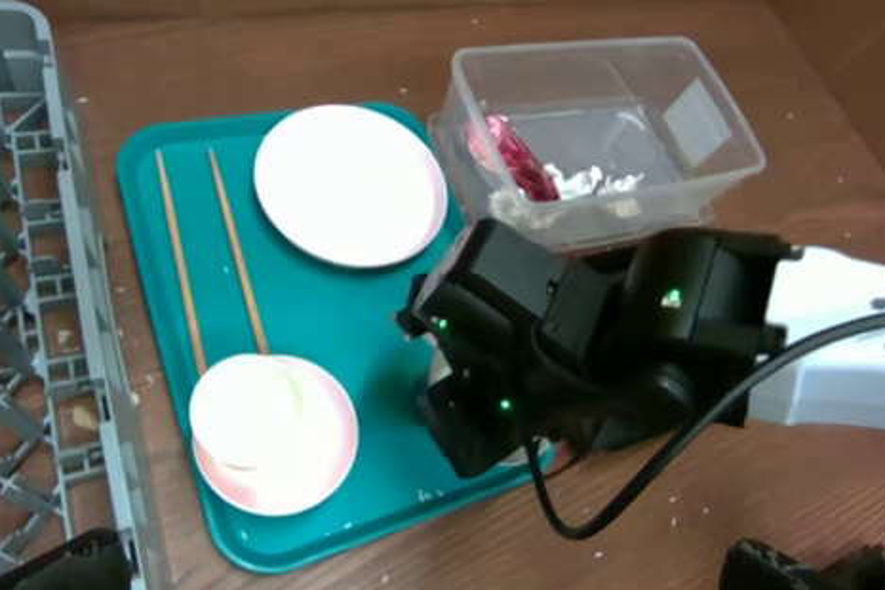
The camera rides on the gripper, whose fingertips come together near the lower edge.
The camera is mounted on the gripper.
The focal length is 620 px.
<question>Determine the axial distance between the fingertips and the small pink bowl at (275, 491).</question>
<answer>About 27.9cm.</answer>
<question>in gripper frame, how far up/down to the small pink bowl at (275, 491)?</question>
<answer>It's 21.7cm down in the gripper's frame.</answer>
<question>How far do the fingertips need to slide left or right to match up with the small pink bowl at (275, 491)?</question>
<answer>I'd say 10.8cm left.</answer>
